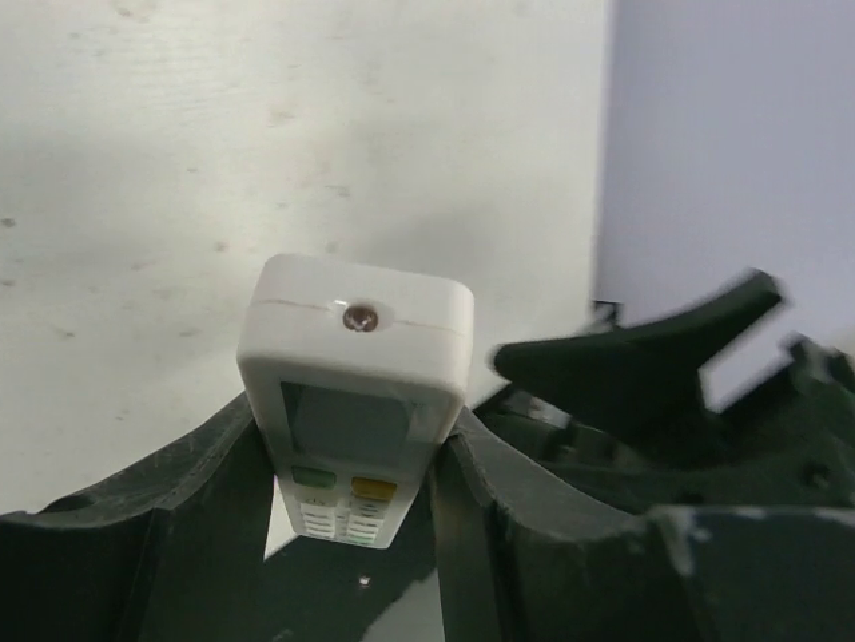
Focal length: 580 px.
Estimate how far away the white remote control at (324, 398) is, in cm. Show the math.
True size ≈ 3.5 cm
Edge pixels: (247, 386), (454, 420)
Size in pixels = sqrt((454 - 247)^2 + (420 - 386)^2) = 210 px
Depth = focal length * true size / size in pixels = 580 * 3.5 / 210 = 9.7 cm
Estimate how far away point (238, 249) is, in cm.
29.5
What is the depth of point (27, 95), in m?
0.211
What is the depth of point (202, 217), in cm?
27.6
